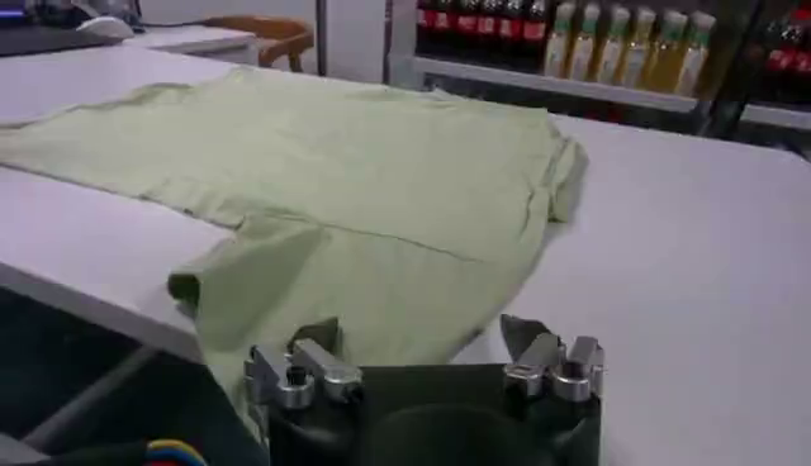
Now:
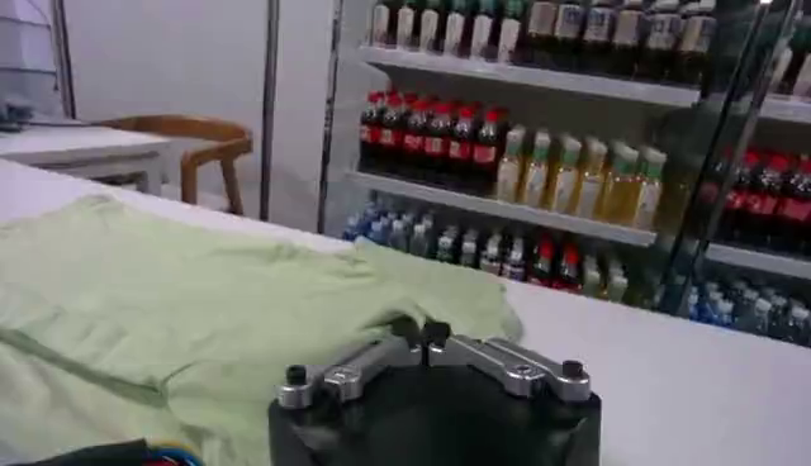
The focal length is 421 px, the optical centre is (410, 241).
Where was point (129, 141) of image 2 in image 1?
[225, 35]
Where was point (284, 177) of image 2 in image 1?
[340, 73]
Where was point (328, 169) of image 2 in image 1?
[390, 56]
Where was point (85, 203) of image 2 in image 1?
[232, 73]
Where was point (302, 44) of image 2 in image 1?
out of view
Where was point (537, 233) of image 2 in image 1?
[583, 107]
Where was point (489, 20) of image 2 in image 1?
out of view
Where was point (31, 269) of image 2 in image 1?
[236, 105]
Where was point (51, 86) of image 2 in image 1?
out of view
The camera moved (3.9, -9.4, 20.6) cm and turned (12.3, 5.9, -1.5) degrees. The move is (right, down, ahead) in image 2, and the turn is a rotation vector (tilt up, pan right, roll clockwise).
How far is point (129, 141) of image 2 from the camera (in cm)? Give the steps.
In image 1: (225, 35)
Lens distortion: small
Corrected for the turn = (225, 35) rotated by (-12.3, -5.9, 1.5) degrees = (192, 126)
Parallax in x = 192 − 129 = 63 px
Pixels from centre = 192 − 410 = -218 px
Depth = (focal length × move right − pixels from centre × move ahead) ÷ parallax = (421 × 3.9 − (-218) × 20.6) ÷ 63 = (1641.9 − (-4490.8)) ÷ 63 = 6132.7 ÷ 63 = 97.3 cm
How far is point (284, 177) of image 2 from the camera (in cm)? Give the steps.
In image 1: (340, 73)
Lens distortion: small
Corrected for the turn = (340, 73) rotated by (-12.3, -5.9, 1.5) degrees = (303, 166)
Parallax in x = 303 − 284 = 19 px
Pixels from centre = 303 − 410 = -107 px
Depth = (focal length × move right − pixels from centre × move ahead) ÷ parallax = (421 × 3.9 − (-107) × 20.6) ÷ 19 = (1641.9 − (-2204.2)) ÷ 19 = 3846.1 ÷ 19 = 202.4 cm
